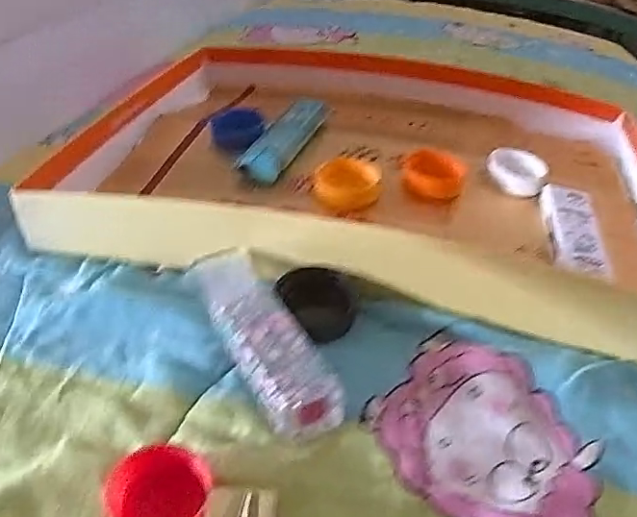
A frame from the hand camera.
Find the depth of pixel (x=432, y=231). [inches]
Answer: 10.7
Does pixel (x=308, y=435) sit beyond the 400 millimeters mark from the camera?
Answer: no
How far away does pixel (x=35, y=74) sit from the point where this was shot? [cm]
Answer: 37.1
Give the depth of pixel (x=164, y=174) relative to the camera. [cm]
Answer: 31.1
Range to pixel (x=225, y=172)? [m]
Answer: 0.311
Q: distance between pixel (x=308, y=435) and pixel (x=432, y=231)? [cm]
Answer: 12.9
